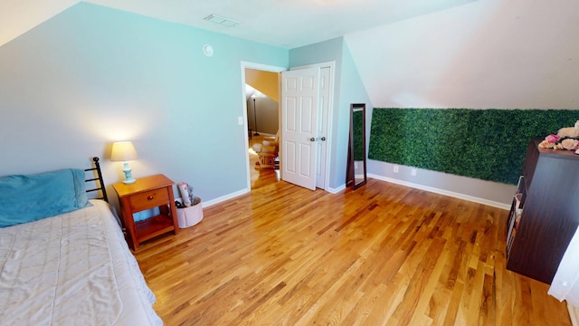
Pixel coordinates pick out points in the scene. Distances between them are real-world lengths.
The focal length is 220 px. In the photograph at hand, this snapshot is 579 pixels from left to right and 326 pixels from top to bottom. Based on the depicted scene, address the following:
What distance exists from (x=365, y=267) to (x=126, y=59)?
3.08 metres

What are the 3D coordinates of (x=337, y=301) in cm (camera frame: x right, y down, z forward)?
(36, 104, 167)

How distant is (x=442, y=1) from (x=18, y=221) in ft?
13.0

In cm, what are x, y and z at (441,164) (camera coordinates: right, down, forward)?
(244, 2, 355)

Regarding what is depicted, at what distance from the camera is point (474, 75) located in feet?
8.80

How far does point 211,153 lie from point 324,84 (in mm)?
1926

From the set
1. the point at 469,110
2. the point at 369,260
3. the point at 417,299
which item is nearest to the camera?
the point at 417,299

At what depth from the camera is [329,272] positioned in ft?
6.42

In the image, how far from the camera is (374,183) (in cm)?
413

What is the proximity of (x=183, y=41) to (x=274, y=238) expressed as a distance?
248cm

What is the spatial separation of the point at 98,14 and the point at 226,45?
1290 mm

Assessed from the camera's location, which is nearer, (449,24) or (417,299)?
(417,299)

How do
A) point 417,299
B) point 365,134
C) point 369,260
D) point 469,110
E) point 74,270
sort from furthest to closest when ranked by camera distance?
point 365,134, point 469,110, point 369,260, point 417,299, point 74,270

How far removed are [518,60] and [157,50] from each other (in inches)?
151

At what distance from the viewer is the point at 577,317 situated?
1468 millimetres

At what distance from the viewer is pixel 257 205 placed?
10.6 feet

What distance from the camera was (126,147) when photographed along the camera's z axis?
2203 millimetres

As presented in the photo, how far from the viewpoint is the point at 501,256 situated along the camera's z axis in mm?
2135

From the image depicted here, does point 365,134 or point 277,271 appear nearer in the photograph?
point 277,271

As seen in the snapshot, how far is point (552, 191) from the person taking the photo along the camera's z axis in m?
1.75

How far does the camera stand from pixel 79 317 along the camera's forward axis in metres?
0.91

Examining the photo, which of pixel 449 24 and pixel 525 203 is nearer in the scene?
pixel 525 203

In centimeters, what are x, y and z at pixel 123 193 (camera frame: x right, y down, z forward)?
(-156, 29, 209)
